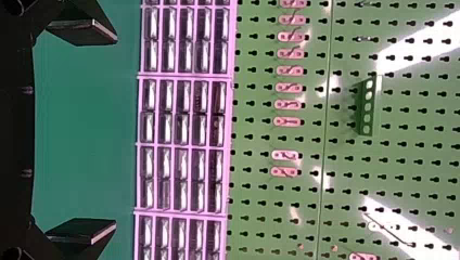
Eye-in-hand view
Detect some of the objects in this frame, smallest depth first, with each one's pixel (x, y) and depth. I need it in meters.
pink storage rack: [186, 74]; 0.560 m
green holder with holes: [367, 98]; 0.643 m
pink pegboard hook: [294, 20]; 0.685 m
green pegboard: [348, 150]; 0.686 m
pink pegboard hook: [294, 53]; 0.689 m
pink pegboard hook: [283, 36]; 0.689 m
pink pegboard hook: [291, 70]; 0.690 m
pink pegboard hook: [281, 87]; 0.694 m
pink pegboard hook: [280, 121]; 0.694 m
pink pegboard hook: [279, 104]; 0.696 m
pink pegboard hook: [284, 155]; 0.697 m
pink pegboard hook: [276, 171]; 0.701 m

